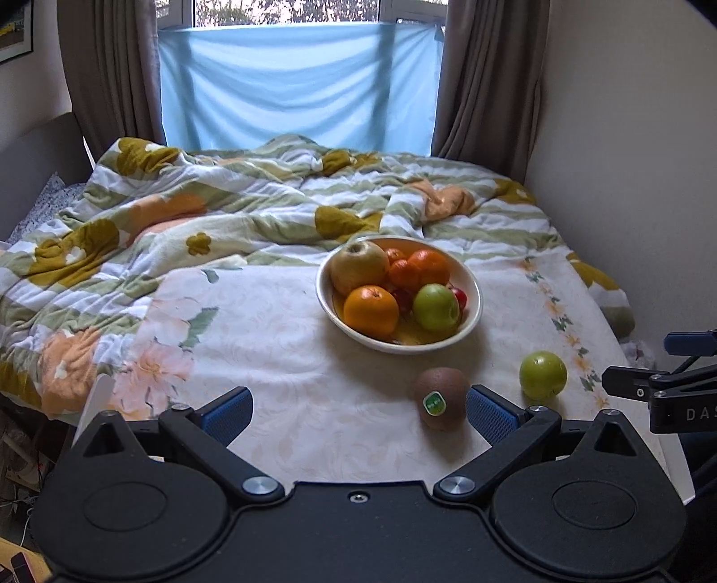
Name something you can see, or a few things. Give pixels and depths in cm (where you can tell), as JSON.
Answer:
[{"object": "loose green apple", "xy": [543, 375], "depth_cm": 29.5}, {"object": "rumpled striped flowered quilt", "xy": [223, 211]}, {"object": "brown kiwi", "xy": [441, 398], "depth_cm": 27.8}, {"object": "wall", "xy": [627, 134]}, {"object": "cloth", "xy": [278, 332], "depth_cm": 36.6}, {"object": "cream bowl", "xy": [470, 286], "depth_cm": 39.8}]

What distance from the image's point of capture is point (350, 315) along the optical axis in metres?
0.340

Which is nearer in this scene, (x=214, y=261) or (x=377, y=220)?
(x=214, y=261)

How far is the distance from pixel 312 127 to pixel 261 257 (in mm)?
947

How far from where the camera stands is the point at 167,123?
46.97 inches

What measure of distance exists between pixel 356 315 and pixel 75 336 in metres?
0.677

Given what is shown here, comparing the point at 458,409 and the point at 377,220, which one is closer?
the point at 458,409

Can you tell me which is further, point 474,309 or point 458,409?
point 474,309

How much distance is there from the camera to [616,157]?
724 millimetres

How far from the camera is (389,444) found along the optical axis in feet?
0.930

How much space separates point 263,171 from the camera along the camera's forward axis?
92.3 cm

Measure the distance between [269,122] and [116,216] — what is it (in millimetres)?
879

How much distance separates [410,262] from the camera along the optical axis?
1.302ft

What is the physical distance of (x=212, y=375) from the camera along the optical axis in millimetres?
319

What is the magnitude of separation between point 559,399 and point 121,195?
3.951ft

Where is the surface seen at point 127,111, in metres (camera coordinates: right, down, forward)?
(-0.993, -0.866, 0.976)

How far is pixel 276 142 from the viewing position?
1193 mm

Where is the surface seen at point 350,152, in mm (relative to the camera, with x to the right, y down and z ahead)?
(-35, -637, 1217)
